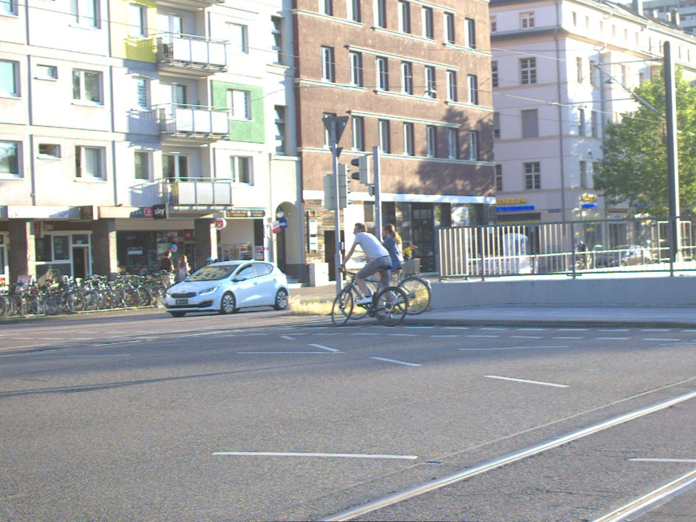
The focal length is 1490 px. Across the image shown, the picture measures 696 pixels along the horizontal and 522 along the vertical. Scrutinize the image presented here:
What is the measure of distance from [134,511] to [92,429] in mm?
3817

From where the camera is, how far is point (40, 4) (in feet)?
172

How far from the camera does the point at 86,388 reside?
52.2ft

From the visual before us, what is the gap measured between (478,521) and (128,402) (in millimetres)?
6836

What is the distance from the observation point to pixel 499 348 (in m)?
20.1

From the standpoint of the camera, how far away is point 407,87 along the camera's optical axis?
7504 centimetres

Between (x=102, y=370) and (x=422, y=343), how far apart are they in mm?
5012

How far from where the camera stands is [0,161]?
50496 mm

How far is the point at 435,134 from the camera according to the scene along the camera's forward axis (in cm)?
7752

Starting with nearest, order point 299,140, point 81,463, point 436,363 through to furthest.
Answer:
point 81,463, point 436,363, point 299,140

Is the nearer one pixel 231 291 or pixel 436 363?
pixel 436 363

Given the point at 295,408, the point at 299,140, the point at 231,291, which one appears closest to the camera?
the point at 295,408

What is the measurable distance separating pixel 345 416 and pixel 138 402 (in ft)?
8.21

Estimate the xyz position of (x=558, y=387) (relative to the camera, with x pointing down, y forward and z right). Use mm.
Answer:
(1251, 14770, 2092)

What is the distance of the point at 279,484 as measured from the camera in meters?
9.52

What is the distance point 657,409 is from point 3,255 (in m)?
46.7

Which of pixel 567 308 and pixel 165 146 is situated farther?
pixel 165 146

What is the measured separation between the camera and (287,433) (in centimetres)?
1182

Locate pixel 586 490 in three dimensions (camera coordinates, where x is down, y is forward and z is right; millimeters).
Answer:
(1365, 8906, 1428)

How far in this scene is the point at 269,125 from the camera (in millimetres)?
64264

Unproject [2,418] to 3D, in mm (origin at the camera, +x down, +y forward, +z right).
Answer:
(1385, 13225, -3059)

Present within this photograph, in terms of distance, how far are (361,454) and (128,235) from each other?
46570mm

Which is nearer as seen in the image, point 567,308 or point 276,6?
point 567,308
